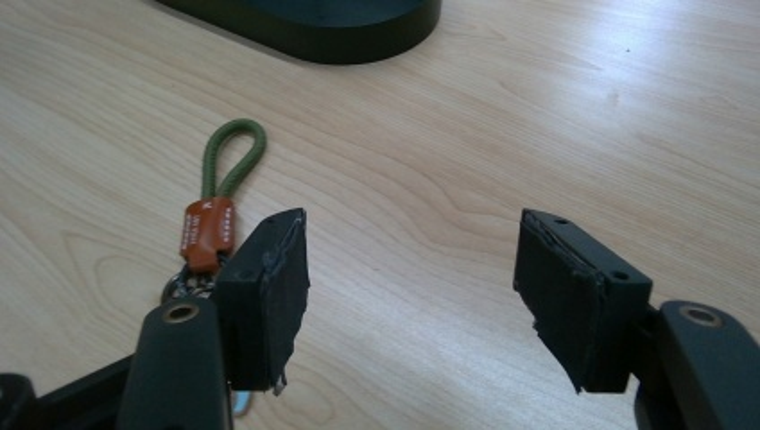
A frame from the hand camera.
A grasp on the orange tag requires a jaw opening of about 25 millimeters.
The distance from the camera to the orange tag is 199 millimeters.
